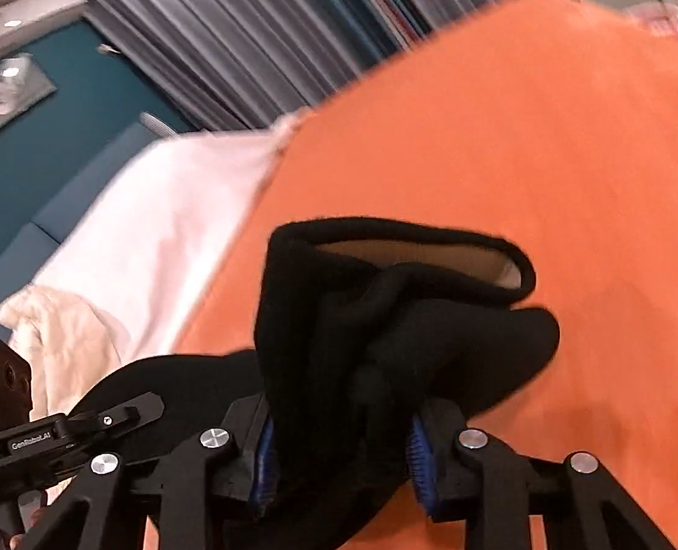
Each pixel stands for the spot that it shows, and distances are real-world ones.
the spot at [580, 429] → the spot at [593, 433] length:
0.010 meters
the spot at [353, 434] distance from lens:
0.108 meters
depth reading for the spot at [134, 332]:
0.809 meters
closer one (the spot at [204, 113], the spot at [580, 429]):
the spot at [580, 429]
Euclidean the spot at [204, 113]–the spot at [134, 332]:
1.826 meters
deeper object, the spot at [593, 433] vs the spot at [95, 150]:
the spot at [95, 150]
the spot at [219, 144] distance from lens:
1.259 meters
